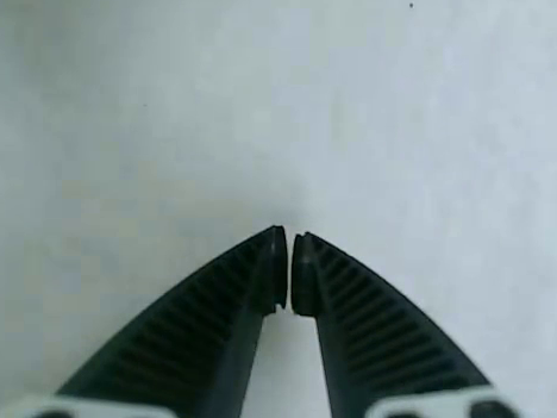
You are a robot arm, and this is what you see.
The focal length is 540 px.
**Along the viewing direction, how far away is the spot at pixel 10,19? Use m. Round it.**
0.14 metres

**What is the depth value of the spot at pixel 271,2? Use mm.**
140 millimetres

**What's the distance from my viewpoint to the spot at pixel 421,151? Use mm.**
136 millimetres

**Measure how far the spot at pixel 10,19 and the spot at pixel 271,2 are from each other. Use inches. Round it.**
3 inches

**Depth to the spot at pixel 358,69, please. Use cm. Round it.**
14 centimetres

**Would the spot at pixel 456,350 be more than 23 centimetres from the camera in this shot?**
No

